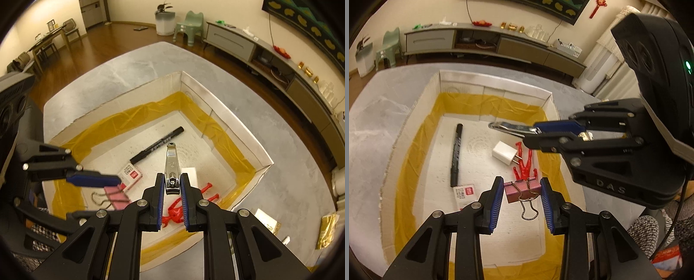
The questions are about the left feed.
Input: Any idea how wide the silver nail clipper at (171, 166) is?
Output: 0.014 m
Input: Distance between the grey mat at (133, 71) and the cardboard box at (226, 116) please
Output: 0.396 m
